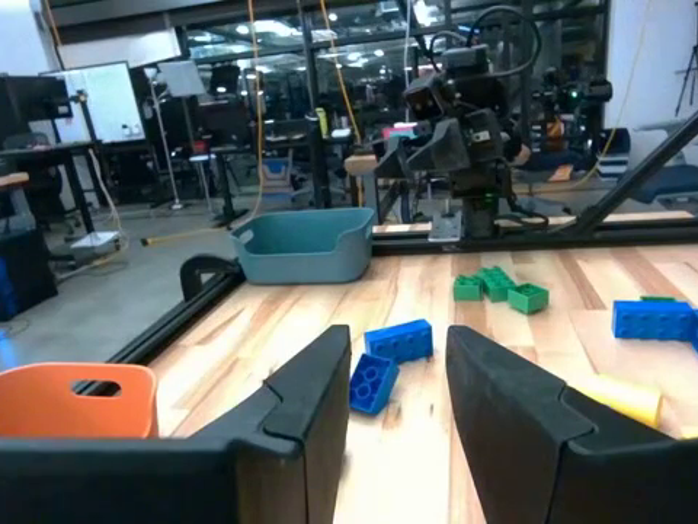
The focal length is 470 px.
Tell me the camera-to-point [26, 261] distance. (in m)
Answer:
3.39 m
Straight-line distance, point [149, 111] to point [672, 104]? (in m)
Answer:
5.21 m
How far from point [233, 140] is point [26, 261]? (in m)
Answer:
2.32 m
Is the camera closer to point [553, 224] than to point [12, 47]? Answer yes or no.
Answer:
Yes
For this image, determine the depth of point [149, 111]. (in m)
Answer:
4.96 m
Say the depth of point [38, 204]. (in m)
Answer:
4.32 m
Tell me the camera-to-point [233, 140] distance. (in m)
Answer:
5.00 m
